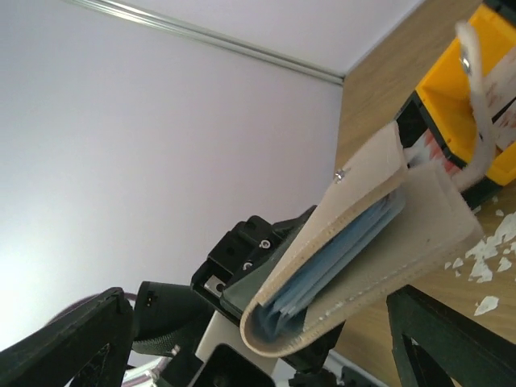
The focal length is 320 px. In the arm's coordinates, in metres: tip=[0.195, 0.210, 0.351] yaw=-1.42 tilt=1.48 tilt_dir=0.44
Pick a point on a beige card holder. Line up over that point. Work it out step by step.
Beige card holder: at (436, 227)
Where the gripper would land: (280, 306)
Gap right in the picture ≈ 0.042 m
Gap up in the picture ≈ 0.005 m
Picture right, in the arm's axes = (cos(yaw), sin(yaw)) = (cos(-1.42), sin(-1.42)) = (0.150, -0.989)
Picture up, in the arm's axes = (-sin(yaw), cos(yaw)) = (0.989, 0.150)
Move = gap right · picture right + gap up · picture up = 0.042 · (0.150, -0.989) + 0.005 · (0.989, 0.150) = (0.011, -0.041) m
New position = tip + move = (0.195, 0.210) + (0.011, -0.041) = (0.206, 0.169) m
Length of the move = √(0.011² + (-0.041)²) = 0.042 m
Lined up to begin with (within 0.02 m)? 0.042 ≥ 0.02, so no
